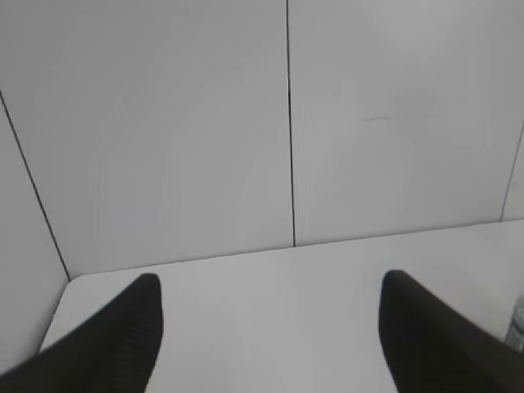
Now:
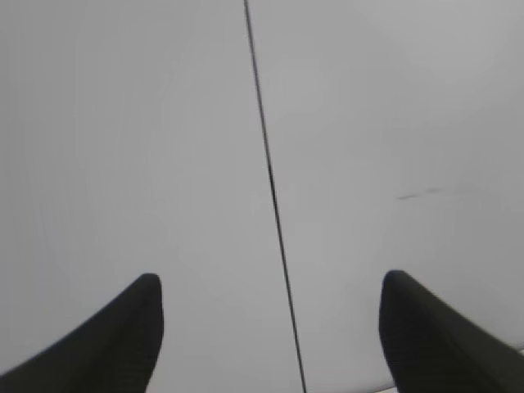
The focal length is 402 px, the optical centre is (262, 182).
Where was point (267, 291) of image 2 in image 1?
[277, 174]
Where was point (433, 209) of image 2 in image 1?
[385, 132]
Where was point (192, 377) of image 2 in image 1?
[225, 224]
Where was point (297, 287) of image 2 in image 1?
[296, 174]
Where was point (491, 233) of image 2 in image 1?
[421, 153]
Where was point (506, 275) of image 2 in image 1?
[428, 182]
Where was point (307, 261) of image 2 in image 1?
[304, 157]
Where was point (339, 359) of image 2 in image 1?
[316, 225]
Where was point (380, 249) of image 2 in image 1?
[349, 155]
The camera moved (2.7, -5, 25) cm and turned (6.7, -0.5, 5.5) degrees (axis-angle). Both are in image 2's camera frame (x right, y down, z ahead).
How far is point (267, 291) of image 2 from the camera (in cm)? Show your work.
Same point in image 1: (277, 174)
Lens distortion: small
With the camera's turn undone = (277, 174) rotated by (-6.7, 0.5, -5.5) degrees = (282, 219)
Parallax in y = 219 − 291 = -72 px
Pixels from centre = 219 − 182 = 37 px
Depth = (focal length × move down − pixels from centre × move ahead) / parallax = (402 × (-5) − 37 × 25) / (-72) = (-2010 − 925) / (-72) = -2935 / (-72) = 40.8 cm
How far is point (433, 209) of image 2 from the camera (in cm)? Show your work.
Same point in image 1: (385, 132)
Lens distortion: small
With the camera's turn undone = (385, 132) rotated by (-6.7, 0.5, -5.5) degrees = (385, 168)
Parallax in x = 385 − 433 = -48 px
Pixels from centre = 385 − 262 = 123 px
Depth = (focal length × move right − pixels from centre × move ahead) / parallax = (402 × 2.7 − 123 × 25) / (-48) = (1085.4 − 3075) / (-48) = -1989.6 / (-48) = 41.4 cm
